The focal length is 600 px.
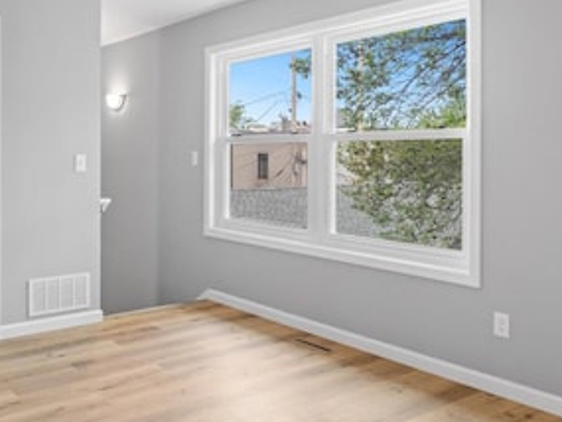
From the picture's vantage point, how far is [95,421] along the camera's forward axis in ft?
8.91

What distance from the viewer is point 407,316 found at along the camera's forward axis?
143 inches

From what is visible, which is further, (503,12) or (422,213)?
(422,213)

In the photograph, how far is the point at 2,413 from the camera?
2723 mm

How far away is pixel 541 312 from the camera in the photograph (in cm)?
314

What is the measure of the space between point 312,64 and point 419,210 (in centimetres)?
123

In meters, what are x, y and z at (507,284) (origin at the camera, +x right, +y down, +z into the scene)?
(1.09, 0.35, 3.24)

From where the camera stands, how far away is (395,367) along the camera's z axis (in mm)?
3599

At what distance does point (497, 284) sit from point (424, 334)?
52cm

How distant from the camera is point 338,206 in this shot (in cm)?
415

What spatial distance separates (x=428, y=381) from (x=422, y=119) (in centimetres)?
144

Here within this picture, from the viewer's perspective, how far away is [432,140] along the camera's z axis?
11.7 feet

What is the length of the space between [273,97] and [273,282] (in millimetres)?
1377

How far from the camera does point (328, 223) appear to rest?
416 cm

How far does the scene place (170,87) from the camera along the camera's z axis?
522 cm

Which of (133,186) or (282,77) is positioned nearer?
(282,77)

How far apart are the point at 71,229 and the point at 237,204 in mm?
1420

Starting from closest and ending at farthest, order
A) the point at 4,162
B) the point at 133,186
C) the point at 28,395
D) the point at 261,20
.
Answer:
1. the point at 28,395
2. the point at 4,162
3. the point at 261,20
4. the point at 133,186

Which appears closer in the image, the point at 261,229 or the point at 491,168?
the point at 491,168

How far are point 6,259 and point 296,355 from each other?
1920mm

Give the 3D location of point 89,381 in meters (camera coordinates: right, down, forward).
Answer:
(-1.02, 0.90, 3.15)

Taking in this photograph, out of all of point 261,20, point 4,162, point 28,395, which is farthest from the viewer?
point 261,20

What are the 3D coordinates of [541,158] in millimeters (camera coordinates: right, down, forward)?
(1210, -266, 3077)
